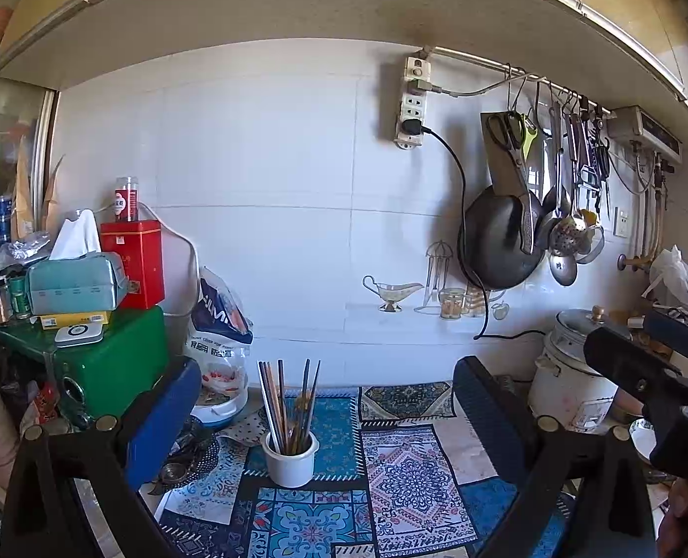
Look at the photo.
Q1. For my depth test, please say which of the metal lid located at column 573, row 323 and the white cup located at column 290, row 458 is the farther object.
A1. the metal lid

Q2. How far away does the patterned mat located at column 401, row 478 sit from the point where this was shot? Round it. Spell it out.
A2. forty-nine centimetres

Q3. Between the white cup located at column 290, row 458 and the black pan located at column 499, row 246, how far is it? Round it. Spell it out.
A3. fifty-five centimetres

